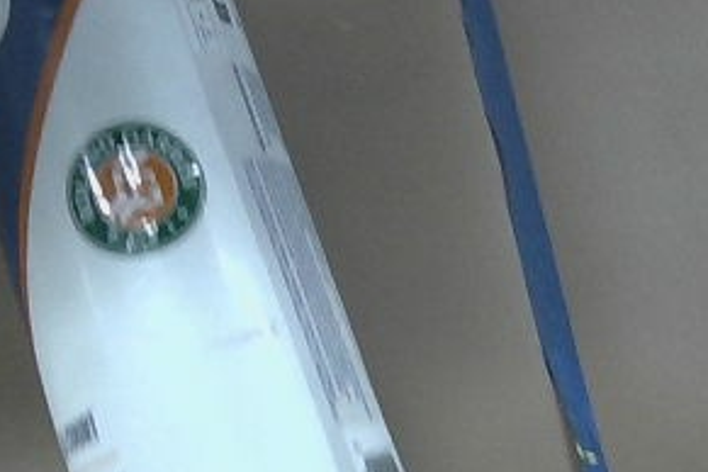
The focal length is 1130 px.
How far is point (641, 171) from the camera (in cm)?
32.8
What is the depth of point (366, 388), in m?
0.250
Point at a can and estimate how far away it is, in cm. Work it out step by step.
Pixel: (156, 266)
Endpoints: (25, 302), (305, 204)
Span in the image = √((305 − 25)² + (302 − 204)²) = 297 px
True span ≈ 6.7 cm
Distance = focal length × true span ÷ span in the image = 1130 × 6.7 ÷ 297 = 25.5 cm
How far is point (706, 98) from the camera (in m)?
0.333
